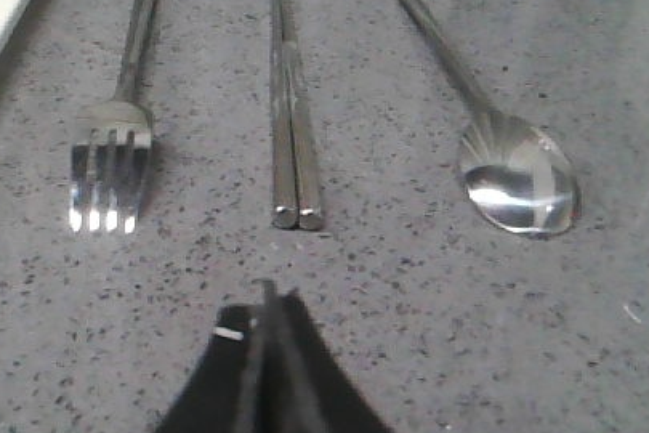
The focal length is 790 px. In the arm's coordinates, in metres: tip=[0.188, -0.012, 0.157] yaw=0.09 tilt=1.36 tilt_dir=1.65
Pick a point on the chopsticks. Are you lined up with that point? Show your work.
Chopsticks: pixel (290, 108)
Where the gripper would land if lowered vertically: below the image
Gap right in the image ≈ 0.012 m
Gap up in the image ≈ 0.160 m
Image right, in the arm's axes = (cos(yaw), sin(yaw)) = (cos(0.09), sin(0.09)) = (0.996, 0.090)
Image up, in the arm's axes = (-sin(yaw), cos(yaw)) = (-0.090, 0.996)
Move = gap right × image right + gap up × image up = 0.012 × (0.996, 0.090) + 0.160 × (-0.090, 0.996) = (-0.002, 0.160) m
Goal = tip + move = (0.188, -0.012) + (-0.002, 0.160) = (0.186, 0.148) m
Length of the move = √((-0.002)² + 0.160²) = 0.160 m
Lined up (within 0.02 m)? 0.160 ≥ 0.02, so no
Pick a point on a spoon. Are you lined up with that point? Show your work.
Spoon: pixel (494, 129)
Where the gripper would land if lowered vertically: below the image
Gap right in the image ≈ 0.083 m
Gap up in the image ≈ 0.155 m
Image right, in the arm's axes = (cos(yaw), sin(yaw)) = (cos(0.09), sin(0.09)) = (0.996, 0.090)
Image up, in the arm's axes = (-sin(yaw), cos(yaw)) = (-0.090, 0.996)
Move = gap right × image right + gap up × image up = 0.083 × (0.996, 0.090) + 0.155 × (-0.090, 0.996) = (0.069, 0.162) m
Goal = tip + move = (0.188, -0.012) + (0.069, 0.162) = (0.257, 0.150) m
Length of the move = √(0.069² + 0.162²) = 0.176 m
Lined up (within 0.02 m)? 0.176 ≥ 0.02, so no
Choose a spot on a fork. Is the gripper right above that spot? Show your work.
Fork: pixel (119, 125)
Where the gripper would land if lowered vertically: below the image
Gap right in the image ≈ -0.042 m
Gap up in the image ≈ 0.122 m
Image right, in the arm's axes = (cos(yaw), sin(yaw)) = (cos(0.09), sin(0.09)) = (0.996, 0.090)
Image up, in the arm's axes = (-sin(yaw), cos(yaw)) = (-0.090, 0.996)
Move = gap right × image right + gap up × image up = -0.042 × (0.996, 0.090) + 0.122 × (-0.090, 0.996) = (-0.053, 0.118) m
Goal = tip + move = (0.188, -0.012) + (-0.053, 0.118) = (0.135, 0.106) m
Length of the move = √((-0.053)² + 0.118²) = 0.129 m
Lined up (within 0.02 m)? 0.129 ≥ 0.02, so no
